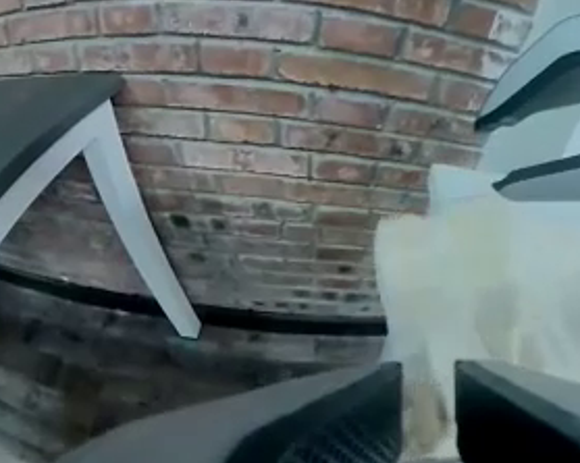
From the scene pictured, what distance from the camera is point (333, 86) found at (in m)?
0.453

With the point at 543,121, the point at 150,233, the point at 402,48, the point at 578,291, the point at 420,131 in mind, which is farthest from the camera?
the point at 150,233

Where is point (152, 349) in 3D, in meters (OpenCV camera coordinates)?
(-0.423, 0.343, 0.975)

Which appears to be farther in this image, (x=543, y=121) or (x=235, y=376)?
(x=235, y=376)

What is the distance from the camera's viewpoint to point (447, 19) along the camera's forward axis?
0.339 m

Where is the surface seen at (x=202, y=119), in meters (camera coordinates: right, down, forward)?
(-0.152, -0.181, 0.541)

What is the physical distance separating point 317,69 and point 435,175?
0.264 m

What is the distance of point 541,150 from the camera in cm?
29.0

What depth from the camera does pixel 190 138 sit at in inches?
22.52

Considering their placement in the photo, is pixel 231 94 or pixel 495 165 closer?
pixel 495 165

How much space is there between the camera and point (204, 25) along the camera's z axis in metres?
0.432

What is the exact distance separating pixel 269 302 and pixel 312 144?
50.7 centimetres

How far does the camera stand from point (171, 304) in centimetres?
87.6

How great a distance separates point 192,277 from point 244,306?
16.5 cm

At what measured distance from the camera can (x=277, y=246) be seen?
72.8cm

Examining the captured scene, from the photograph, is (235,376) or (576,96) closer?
(576,96)

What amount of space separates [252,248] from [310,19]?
1.602ft

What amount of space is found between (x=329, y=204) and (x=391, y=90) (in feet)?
0.835

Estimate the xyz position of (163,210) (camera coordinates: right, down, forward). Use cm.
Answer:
(-27.1, -4.1, 71.3)

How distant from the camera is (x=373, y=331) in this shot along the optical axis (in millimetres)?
926

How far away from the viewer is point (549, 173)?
0.122 meters

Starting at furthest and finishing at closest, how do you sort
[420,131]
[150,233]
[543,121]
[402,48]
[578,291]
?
[150,233], [420,131], [402,48], [543,121], [578,291]
